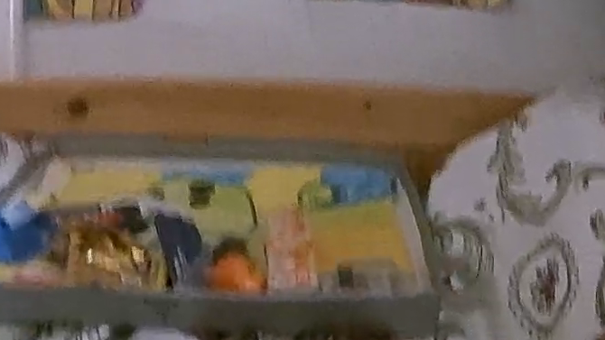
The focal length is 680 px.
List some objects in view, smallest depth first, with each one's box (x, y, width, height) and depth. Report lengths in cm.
- orange ball: [208, 253, 59, 41]; 44.4 cm
- dark blue object: [153, 212, 51, 75]; 51.3 cm

